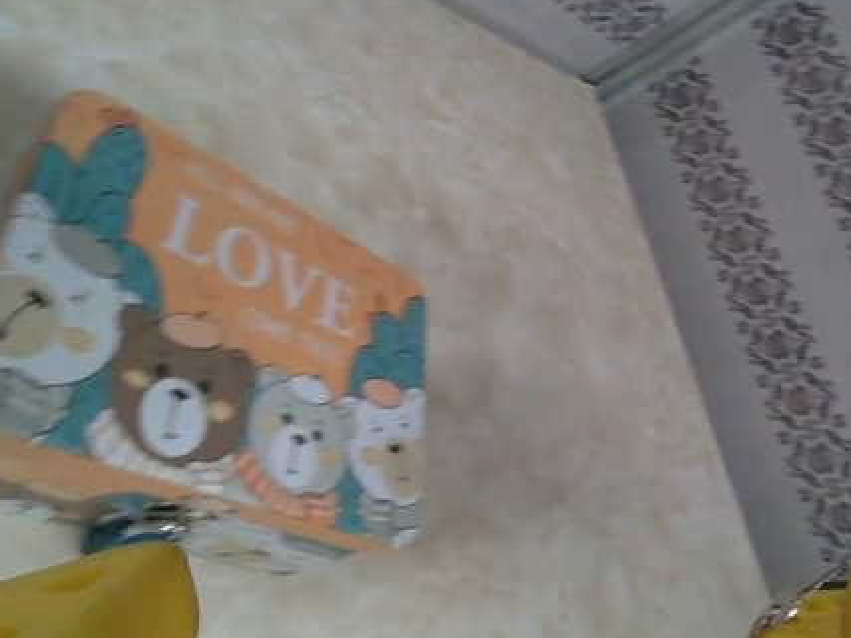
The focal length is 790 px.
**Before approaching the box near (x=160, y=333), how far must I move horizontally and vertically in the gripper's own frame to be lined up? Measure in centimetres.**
12 centimetres left, 5 centimetres down

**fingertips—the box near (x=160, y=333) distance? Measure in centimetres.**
roughly 20 centimetres

